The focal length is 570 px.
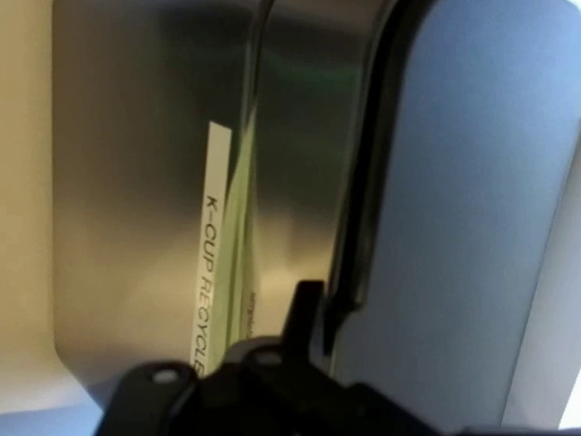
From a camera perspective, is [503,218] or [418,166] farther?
[503,218]

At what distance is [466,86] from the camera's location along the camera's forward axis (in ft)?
0.524

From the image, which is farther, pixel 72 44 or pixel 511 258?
pixel 72 44

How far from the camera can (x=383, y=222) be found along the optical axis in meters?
0.155

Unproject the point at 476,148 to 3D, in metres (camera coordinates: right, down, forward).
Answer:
(0.057, -0.021, 0.171)

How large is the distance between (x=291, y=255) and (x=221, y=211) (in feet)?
0.117

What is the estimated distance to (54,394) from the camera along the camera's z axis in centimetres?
35.5

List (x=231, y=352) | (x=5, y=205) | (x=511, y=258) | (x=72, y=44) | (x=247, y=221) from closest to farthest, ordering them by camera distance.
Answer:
1. (x=231, y=352)
2. (x=247, y=221)
3. (x=511, y=258)
4. (x=72, y=44)
5. (x=5, y=205)

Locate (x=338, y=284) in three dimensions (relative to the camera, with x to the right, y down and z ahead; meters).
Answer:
(0.013, 0.018, 0.154)

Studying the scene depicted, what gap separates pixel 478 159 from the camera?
17.4 cm

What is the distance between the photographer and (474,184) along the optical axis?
176mm

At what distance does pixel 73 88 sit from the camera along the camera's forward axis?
0.273 metres

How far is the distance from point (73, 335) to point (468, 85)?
0.817 ft

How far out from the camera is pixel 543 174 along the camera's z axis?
0.664 feet

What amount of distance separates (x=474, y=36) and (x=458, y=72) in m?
0.011

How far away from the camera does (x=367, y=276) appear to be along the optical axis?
0.157 m

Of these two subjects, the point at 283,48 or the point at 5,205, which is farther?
the point at 5,205

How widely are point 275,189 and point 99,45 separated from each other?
0.415ft

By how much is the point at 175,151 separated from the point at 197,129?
0.017m

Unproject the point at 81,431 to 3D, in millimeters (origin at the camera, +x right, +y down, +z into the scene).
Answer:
(-128, 133, 373)

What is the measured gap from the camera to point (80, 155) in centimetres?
27.3

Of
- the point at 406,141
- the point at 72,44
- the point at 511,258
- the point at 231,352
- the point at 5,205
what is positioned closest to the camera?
the point at 231,352

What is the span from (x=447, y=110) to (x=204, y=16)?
0.272 feet
